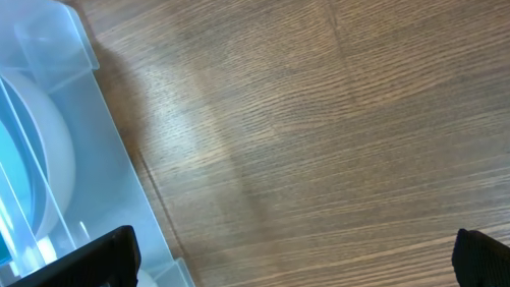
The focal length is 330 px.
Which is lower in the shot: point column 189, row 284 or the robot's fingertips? In the shot, point column 189, row 284 appears lower than the robot's fingertips.
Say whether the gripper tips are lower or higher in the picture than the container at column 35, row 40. In the picture, the gripper tips appear lower than the container at column 35, row 40.
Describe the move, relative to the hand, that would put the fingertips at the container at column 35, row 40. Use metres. 0.217 meters left, 0.022 meters up and 0.191 meters forward in the hand's frame.
